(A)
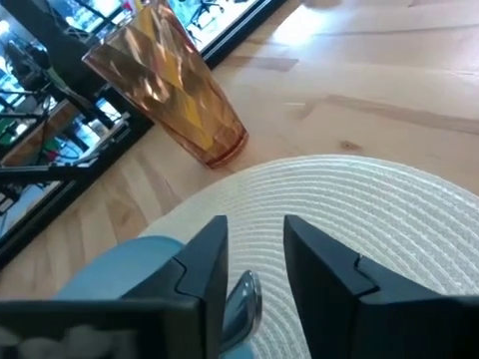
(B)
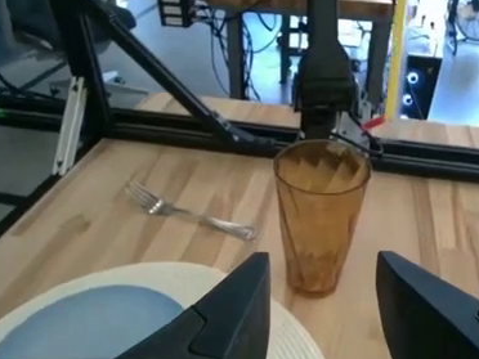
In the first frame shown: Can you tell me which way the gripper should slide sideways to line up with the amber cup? left
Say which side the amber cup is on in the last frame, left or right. right
